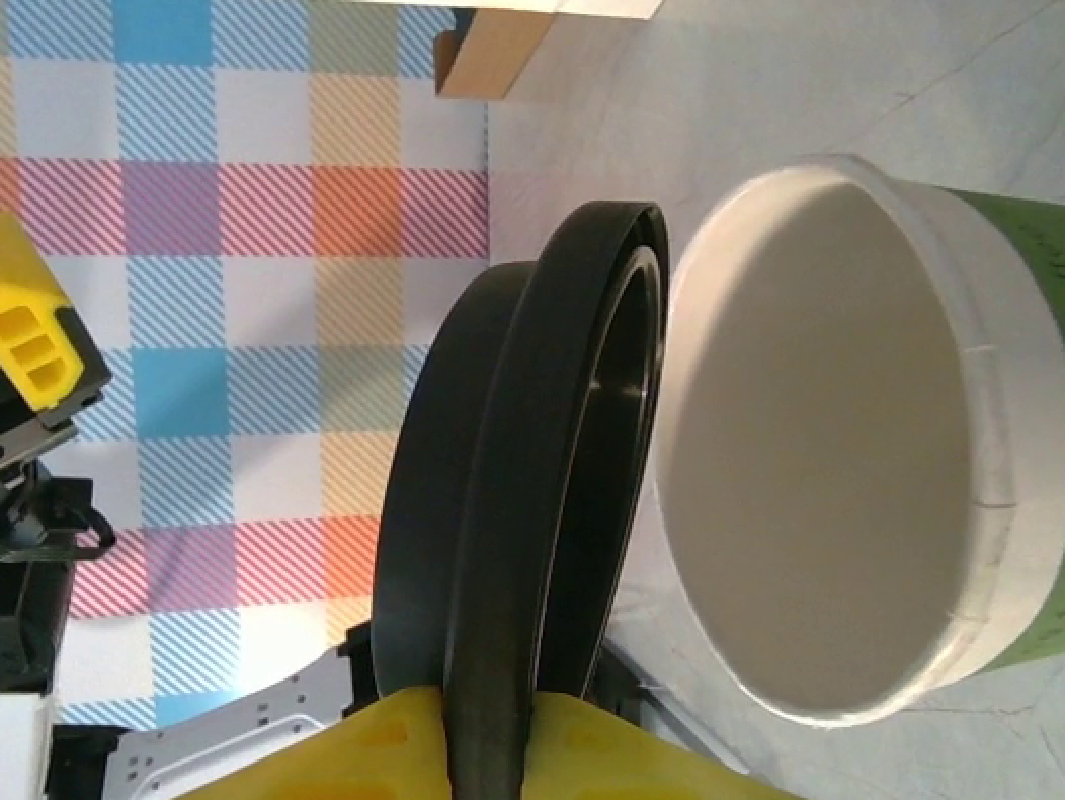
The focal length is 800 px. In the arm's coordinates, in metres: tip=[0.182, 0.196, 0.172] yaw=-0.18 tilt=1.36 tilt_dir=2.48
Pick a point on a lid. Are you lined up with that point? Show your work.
Lid: at (523, 456)
Spot straight below the gripper: right of the picture
Offset right in the picture ~ 0.014 m (measured in the arm's xy plane; from this camera angle, the point appears left of the landing spot)
Offset up in the picture ~ 0.033 m
Picture right, in the arm's axes = (cos(yaw), sin(yaw)) = (cos(-0.18), sin(-0.18)) = (0.984, -0.179)
Picture up, in the arm's axes = (-sin(yaw), cos(yaw)) = (0.179, 0.984)
Move = offset right * picture right + offset up * picture up = 0.014 * (0.984, -0.179) + 0.033 * (0.179, 0.984) = (0.020, 0.030) m
Goal = tip + move = (0.182, 0.196) + (0.020, 0.030) = (0.202, 0.226) m
Length of the move = sqrt(0.020**2 + 0.030**2) = 0.036 m
Lined up (within 0.02 m)? 0.036 >= 0.02, so no
